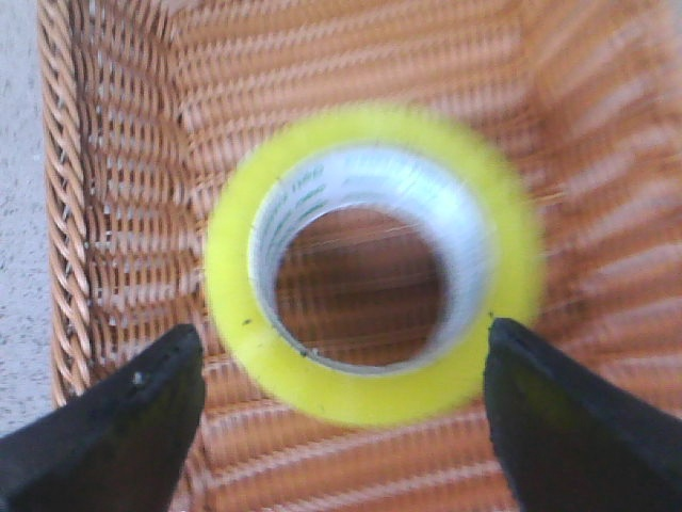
> Would cropping away the right half of the photo leave the part of the brown wicker basket at 117,193 in it?
yes
> If I push the brown wicker basket at 117,193 from its right side, will it move away from the centre or toward the centre of the photo?
away from the centre
